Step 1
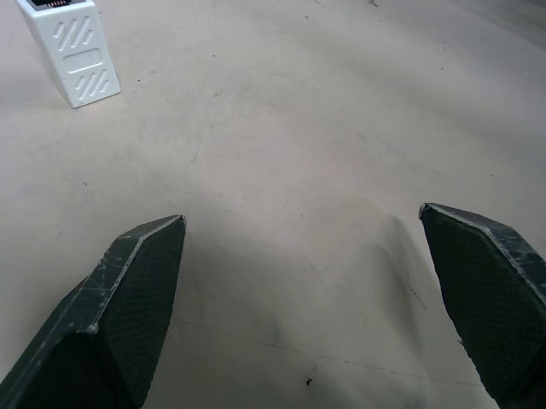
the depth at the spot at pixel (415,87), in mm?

Estimated at 159 millimeters.

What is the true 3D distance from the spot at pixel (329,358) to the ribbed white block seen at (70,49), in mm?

Approximately 135 millimeters.

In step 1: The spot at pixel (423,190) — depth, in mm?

About 119 millimeters.

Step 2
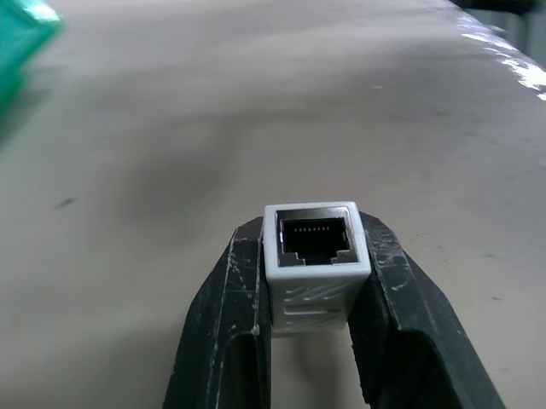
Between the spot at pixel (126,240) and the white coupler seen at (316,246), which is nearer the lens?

The white coupler seen at (316,246), by the look of it.

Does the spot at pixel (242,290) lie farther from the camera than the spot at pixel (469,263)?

No.

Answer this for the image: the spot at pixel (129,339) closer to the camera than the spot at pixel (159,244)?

Yes.

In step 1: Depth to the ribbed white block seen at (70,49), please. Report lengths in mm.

It's about 120 millimeters away.

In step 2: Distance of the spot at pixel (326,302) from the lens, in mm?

Approximately 75 millimeters.

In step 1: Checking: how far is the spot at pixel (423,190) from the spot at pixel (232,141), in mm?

73 millimeters or so.

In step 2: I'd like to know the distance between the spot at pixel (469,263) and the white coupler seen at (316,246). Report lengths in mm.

The distance is about 53 millimeters.

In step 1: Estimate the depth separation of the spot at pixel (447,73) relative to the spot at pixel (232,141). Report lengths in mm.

Roughly 40 millimeters.

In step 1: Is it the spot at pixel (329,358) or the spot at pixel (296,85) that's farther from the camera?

The spot at pixel (296,85), it's more distant.

